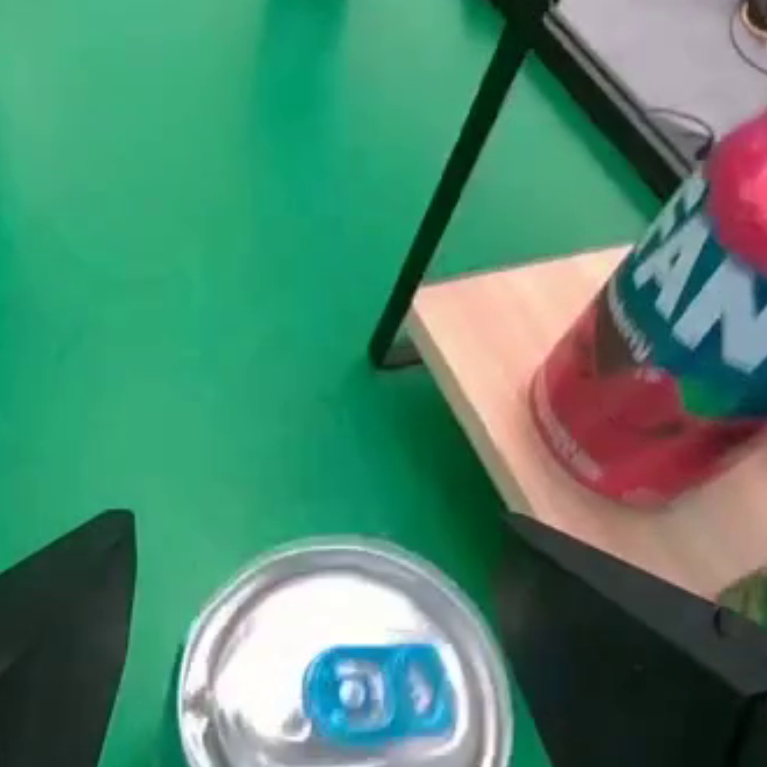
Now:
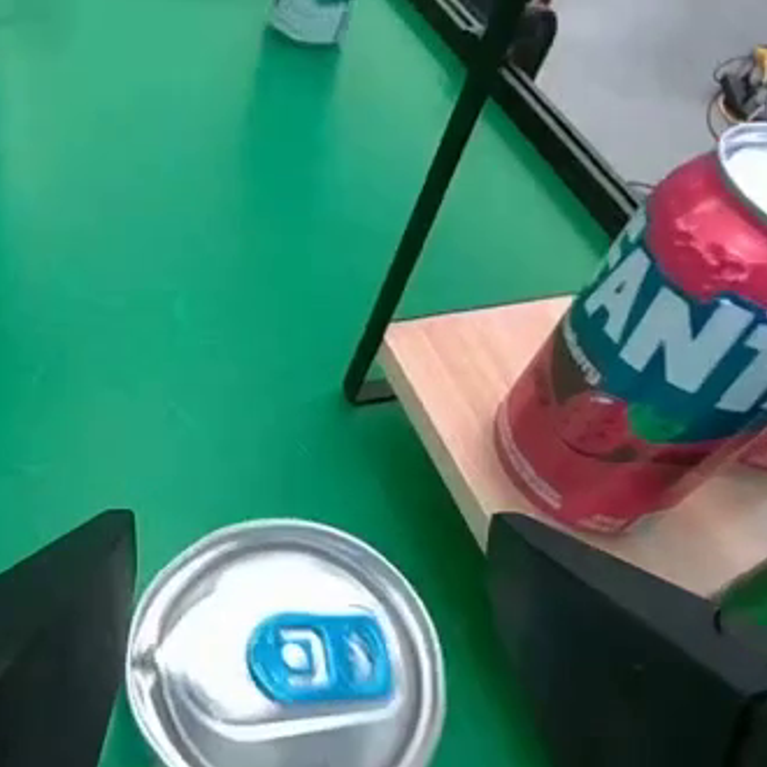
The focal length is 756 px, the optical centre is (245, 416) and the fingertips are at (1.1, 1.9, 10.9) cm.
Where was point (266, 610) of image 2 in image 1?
[321, 643]
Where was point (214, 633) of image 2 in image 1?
[268, 670]
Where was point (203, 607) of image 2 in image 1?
[254, 641]
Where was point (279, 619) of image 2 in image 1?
[335, 653]
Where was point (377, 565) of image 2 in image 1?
[435, 593]
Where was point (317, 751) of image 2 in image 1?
out of view
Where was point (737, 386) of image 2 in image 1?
out of view
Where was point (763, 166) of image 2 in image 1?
out of view
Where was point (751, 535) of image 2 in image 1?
out of view
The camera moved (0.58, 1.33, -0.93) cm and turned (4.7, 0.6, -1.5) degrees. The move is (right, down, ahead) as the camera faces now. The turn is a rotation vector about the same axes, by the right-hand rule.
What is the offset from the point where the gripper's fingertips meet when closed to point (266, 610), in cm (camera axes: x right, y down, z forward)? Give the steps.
In image 1: (321, 643)
Lens distortion: small
Corrected for the turn = (321, 643) rotated by (-4.7, -0.6, 1.5) degrees = (308, 714)
Parallax in y = 714 - 610 = 104 px
Pixels from centre = 714 - 416 = 298 px
Depth = (focal length * move down - pixels from centre * move ahead) / parallax = (756 * 1.33 - 298 * (-0.93)) / 104 = (1005.48 - (-277.14)) / 104 = 1282.62 / 104 = 12.3 cm
Right of the camera = (x - centre x) * depth / focal length = (266 - 245) * 12.3 / 756 = 0.3 cm
Down from the camera = (y - centre y) * depth / focal length = (610 - 416) * 12.3 / 756 = 3.2 cm
Offset = (right, down, depth) - fingertips = (0.3, 3.2, 12.3) - (1.1, 1.9, 10.9) = (-0.8, 1.3, 1.4) cm
Would closing now pinch that exact spot? maybe
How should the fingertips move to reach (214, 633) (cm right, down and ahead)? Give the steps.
In image 1: (268, 670)
Lens distortion: small
Corrected for the turn = (268, 670) rotated by (-4.7, -0.6, 1.5) degrees = (253, 741)
Parallax in y = 741 - 633 = 108 px
Pixels from centre = 741 - 416 = 325 px
Depth = (focal length * move down - pixels from centre * move ahead) / parallax = (756 * 1.33 - 325 * (-0.93)) / 108 = (1005.48 - (-302.25)) / 108 = 1307.73 / 108 = 12.1 cm
Right of the camera = (x - centre x) * depth / focal length = (214 - 245) * 12.1 / 756 = -0.5 cm
Down from the camera = (y - centre y) * depth / focal length = (633 - 416) * 12.1 / 756 = 3.5 cm
Offset = (right, down, depth) - fingertips = (-0.5, 3.5, 12.1) - (1.1, 1.9, 10.9) = (-1.6, 1.6, 1.2) cm
Would closing now pinch that exact spot? no
